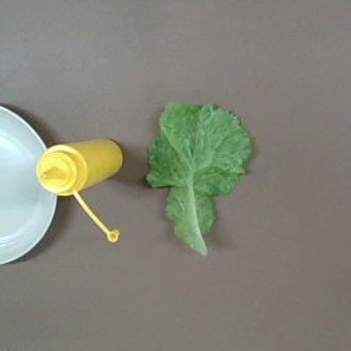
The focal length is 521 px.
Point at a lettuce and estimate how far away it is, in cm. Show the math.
Position in the image: (198, 166)
Edge pixels: (167, 217), (220, 107)
Size in pixels = sqrt((220 - 167)^2 + (217 - 107)^2) = 122 px
Actual size ≈ 14.1 cm
Distance from the camera = focal length * actual size / size in pixels = 521 * 14.1 / 122 = 60.2 cm
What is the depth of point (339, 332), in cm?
63.1
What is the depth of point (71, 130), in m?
0.614
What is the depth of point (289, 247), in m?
0.619
